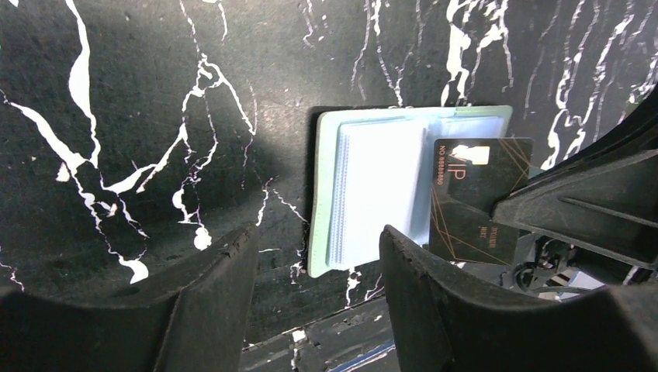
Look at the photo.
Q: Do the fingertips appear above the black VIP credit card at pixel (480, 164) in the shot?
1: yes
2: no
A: 2
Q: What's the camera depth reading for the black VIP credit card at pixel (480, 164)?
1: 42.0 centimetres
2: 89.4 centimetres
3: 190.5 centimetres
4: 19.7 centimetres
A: 4
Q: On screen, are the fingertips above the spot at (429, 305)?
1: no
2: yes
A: 2
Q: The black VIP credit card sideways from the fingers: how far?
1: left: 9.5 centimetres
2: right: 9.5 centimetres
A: 2
